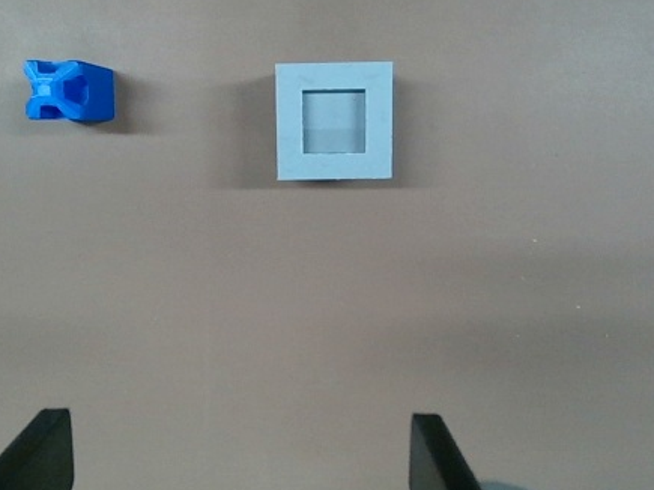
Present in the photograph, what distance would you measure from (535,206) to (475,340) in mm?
139

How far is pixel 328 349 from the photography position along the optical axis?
0.568m

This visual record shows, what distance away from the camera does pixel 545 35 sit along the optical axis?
0.517 metres

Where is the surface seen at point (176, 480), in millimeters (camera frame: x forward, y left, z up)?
(588, 153, -238)

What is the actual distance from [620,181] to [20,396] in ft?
2.006

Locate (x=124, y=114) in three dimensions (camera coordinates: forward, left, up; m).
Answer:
(0.511, 0.185, 0.119)

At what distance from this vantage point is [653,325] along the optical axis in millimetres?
579

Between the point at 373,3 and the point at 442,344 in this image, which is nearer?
the point at 373,3

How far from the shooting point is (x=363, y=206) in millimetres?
541

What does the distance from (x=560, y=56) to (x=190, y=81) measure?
1.091 ft

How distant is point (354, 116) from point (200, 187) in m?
0.164

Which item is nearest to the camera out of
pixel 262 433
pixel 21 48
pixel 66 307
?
pixel 21 48

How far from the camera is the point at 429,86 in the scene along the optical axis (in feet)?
1.708

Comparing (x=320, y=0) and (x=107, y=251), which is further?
(x=107, y=251)

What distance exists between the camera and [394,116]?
52.5 cm

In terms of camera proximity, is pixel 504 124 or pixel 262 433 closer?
pixel 504 124

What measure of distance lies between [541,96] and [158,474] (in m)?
0.519

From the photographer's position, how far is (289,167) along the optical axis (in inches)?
17.78

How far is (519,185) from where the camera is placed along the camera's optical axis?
54.4cm

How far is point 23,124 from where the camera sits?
0.508 meters

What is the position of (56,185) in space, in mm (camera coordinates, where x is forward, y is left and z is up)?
(521, 252, 55)

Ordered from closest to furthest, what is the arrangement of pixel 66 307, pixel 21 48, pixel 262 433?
pixel 21 48
pixel 66 307
pixel 262 433

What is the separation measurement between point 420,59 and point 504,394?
13.08 inches
